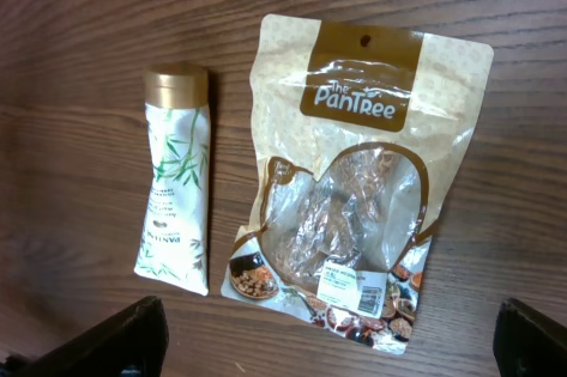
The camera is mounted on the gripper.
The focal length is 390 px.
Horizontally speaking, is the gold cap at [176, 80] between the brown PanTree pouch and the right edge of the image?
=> No
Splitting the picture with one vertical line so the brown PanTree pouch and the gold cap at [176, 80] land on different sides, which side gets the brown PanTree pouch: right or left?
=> Right
